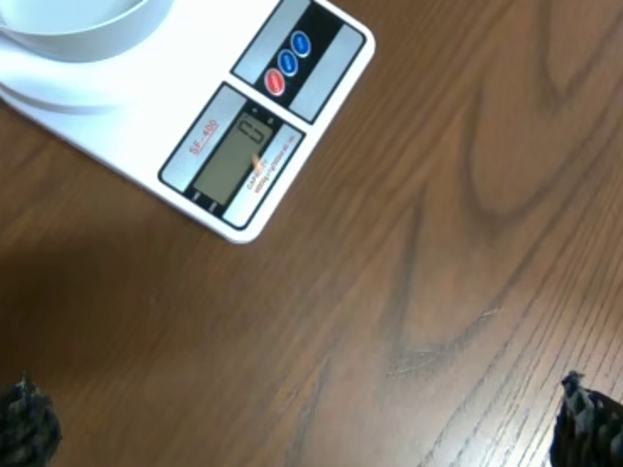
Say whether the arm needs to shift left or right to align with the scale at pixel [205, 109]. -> My answer: left.
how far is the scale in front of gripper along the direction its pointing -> Still 23.1 centimeters.
